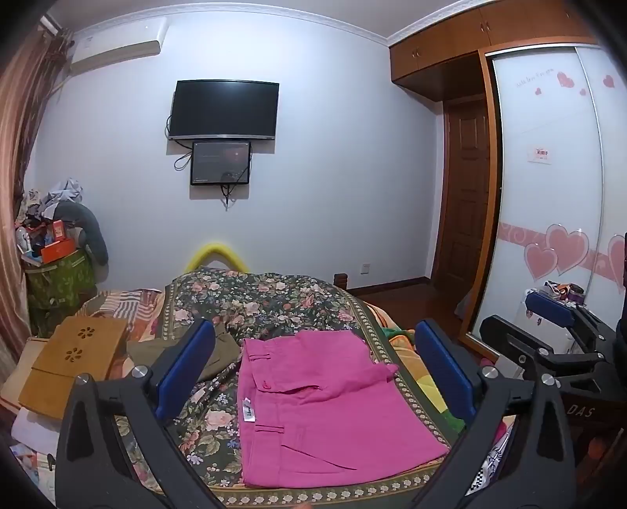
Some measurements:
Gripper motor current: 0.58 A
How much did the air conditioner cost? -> I can't tell its price from the photo.
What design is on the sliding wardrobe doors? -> The doors are decorated with pink hearts and a pink band.
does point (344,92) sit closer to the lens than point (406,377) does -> No
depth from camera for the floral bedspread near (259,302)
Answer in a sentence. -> It's roughly 84.5 cm from the lens.
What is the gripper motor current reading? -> The gripper motor current is 0.58 A.
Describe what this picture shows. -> A bedroom with pink trousers laid out on a floral-covered bed, two black screens on the wall, an air conditioner, a wardrobe, and black robot grippers with blue pads in the foreground.
